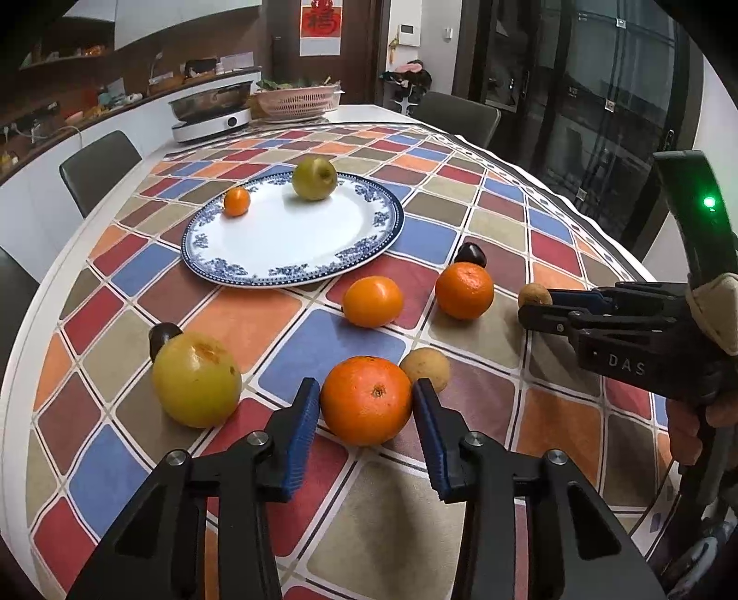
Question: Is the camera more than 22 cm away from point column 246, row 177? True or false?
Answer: true

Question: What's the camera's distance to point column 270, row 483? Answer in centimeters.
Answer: 6 cm

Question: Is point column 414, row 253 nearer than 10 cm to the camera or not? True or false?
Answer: false

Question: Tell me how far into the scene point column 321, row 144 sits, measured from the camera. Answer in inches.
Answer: 18 in

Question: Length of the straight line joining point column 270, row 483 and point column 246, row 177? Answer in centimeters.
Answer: 41 cm

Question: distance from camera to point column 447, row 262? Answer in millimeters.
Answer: 234 mm

